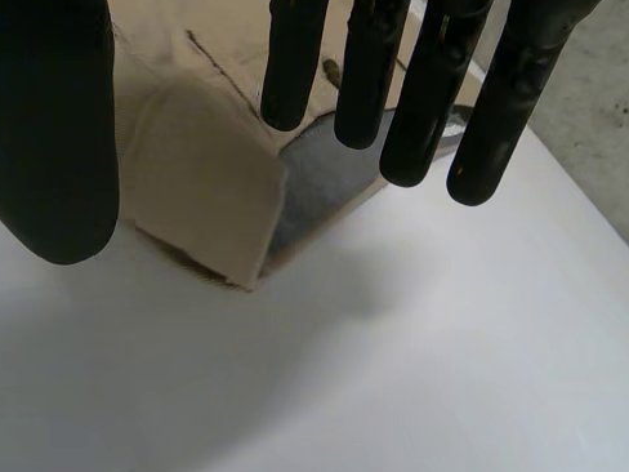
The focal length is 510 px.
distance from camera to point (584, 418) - 24.2 centimetres
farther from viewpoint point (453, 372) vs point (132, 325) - point (453, 372)
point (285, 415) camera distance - 13.8 centimetres
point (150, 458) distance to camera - 10.9 centimetres
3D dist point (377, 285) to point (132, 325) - 10.4 centimetres
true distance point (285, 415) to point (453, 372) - 8.5 centimetres
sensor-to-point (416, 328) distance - 20.0 centimetres
